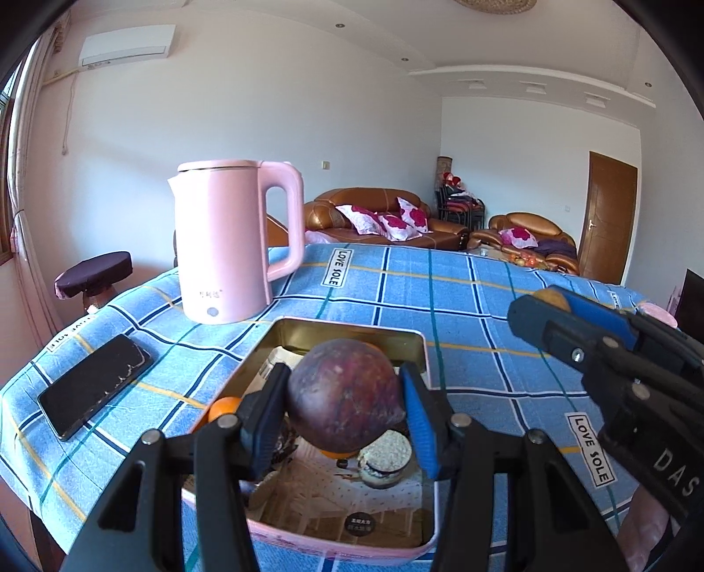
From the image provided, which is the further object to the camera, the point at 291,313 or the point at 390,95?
the point at 390,95

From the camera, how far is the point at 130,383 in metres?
0.212

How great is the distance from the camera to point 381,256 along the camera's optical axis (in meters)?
0.470

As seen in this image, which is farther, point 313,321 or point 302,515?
point 313,321

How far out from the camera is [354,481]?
0.156 meters

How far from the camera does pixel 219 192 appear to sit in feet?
0.928

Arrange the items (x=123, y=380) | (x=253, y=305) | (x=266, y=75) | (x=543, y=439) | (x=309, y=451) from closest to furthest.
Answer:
(x=543, y=439) < (x=309, y=451) < (x=123, y=380) < (x=253, y=305) < (x=266, y=75)

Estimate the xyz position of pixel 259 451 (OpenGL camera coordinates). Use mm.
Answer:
(-26, -46, -70)

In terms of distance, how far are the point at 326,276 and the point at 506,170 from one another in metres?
4.352

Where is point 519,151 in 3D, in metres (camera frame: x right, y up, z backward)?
(2.720, 2.329, -3.038)

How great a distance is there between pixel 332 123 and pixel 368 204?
1018mm

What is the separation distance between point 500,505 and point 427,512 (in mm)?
56

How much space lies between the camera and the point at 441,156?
13.134ft

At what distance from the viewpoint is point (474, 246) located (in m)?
3.052

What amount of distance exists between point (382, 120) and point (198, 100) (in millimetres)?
2301

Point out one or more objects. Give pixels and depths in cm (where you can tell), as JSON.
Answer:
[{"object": "pink tin box", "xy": [343, 546]}, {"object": "purple-topped stool", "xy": [95, 275]}, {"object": "black phone", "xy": [95, 385]}, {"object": "orange fruit", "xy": [225, 407]}, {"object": "blue checked tablecloth", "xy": [462, 308], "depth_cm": 37.7}, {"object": "dark purple round fruit", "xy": [343, 392], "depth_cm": 9.3}]

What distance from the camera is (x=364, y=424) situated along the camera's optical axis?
0.301ft

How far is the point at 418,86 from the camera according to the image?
3115 mm
